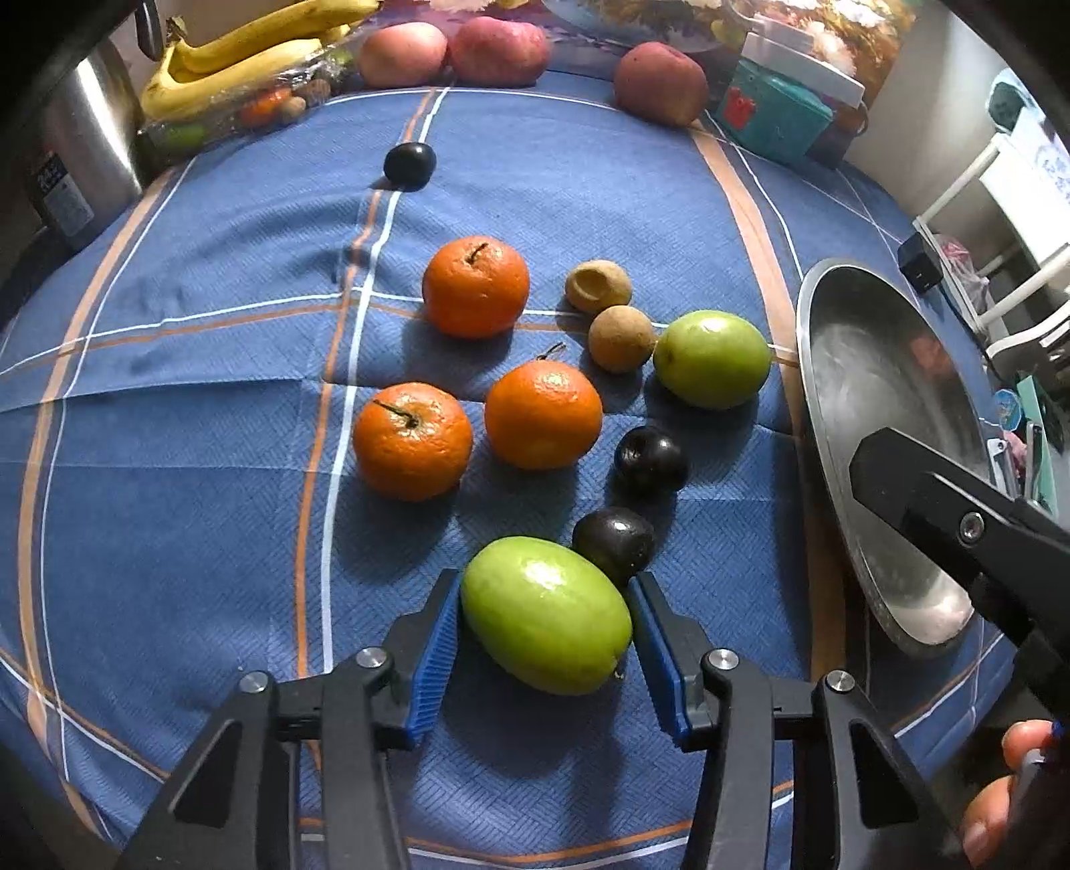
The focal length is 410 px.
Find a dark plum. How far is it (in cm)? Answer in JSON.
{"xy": [614, 544], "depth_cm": 12.4}
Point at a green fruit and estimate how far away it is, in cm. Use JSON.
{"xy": [546, 613], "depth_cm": 9.5}
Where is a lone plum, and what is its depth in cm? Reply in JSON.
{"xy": [410, 165], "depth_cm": 15.9}
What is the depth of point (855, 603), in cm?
15.0
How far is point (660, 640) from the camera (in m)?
0.084
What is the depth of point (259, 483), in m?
0.124
